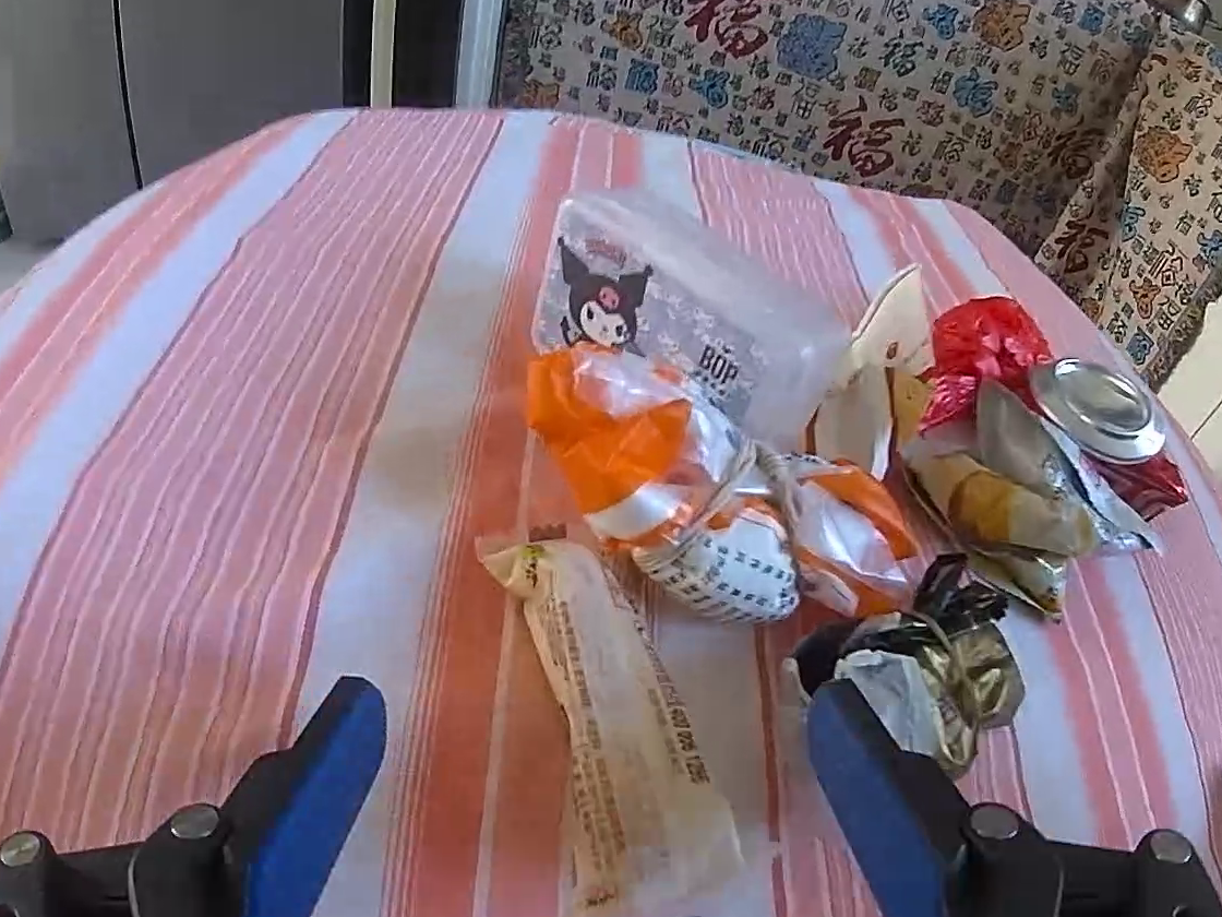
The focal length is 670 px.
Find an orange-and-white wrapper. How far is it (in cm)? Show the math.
Pixel: (738, 526)
Opposite edges: (662, 584), (742, 435)
Size in pixels = sqrt((742 - 662)^2 + (584 - 435)^2) = 169 px
Real size: about 3.8 cm
Depth = focal length * real size / size in pixels = 670 * 3.8 / 169 = 15.1 cm
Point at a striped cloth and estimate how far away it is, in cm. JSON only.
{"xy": [204, 477], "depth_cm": 16.3}
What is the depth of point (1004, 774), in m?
0.150
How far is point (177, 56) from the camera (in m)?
0.695
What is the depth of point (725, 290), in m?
0.159
